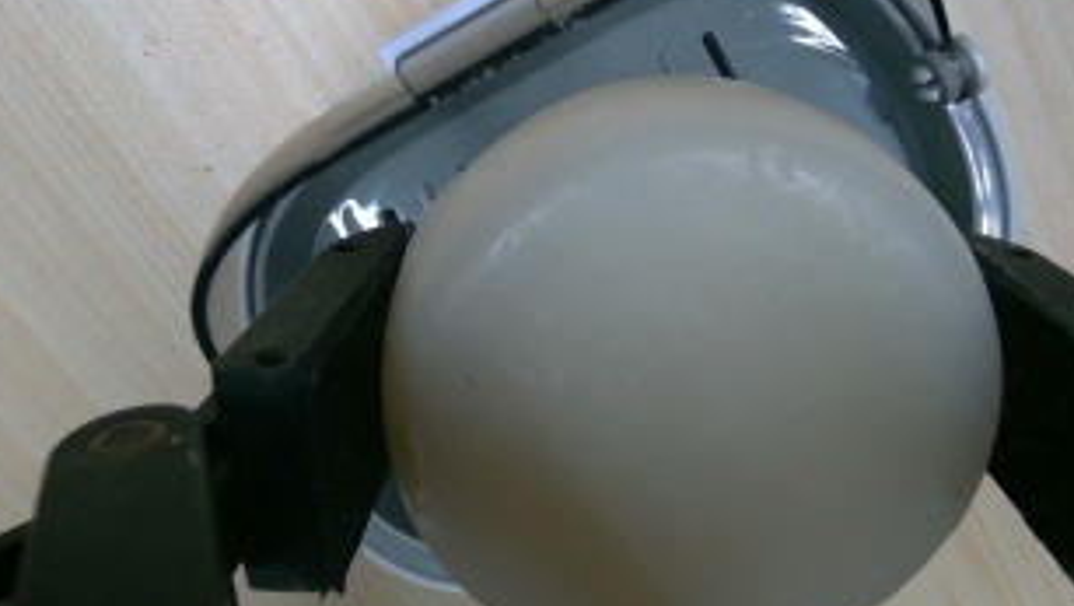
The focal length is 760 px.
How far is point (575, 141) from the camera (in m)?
0.071
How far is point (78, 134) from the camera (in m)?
0.158
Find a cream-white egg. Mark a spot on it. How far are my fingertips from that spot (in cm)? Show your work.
Where the fingertips would meet: at (664, 271), depth: about 11.2 cm
Cream-white egg: at (687, 387), depth: about 7.4 cm
Ahead = object depth - fingertip depth = 7.4 - 11.2 = -3.8 cm
Right of the fingertips: about -0.1 cm
Down from the fingertips: about 0.9 cm
Straight-line distance = sqrt(ahead^2 + right^2 + down^2) = sqrt((-3.8)^2 + (-0.1)^2 + 0.9^2) = 3.9 cm
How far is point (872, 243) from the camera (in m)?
0.072
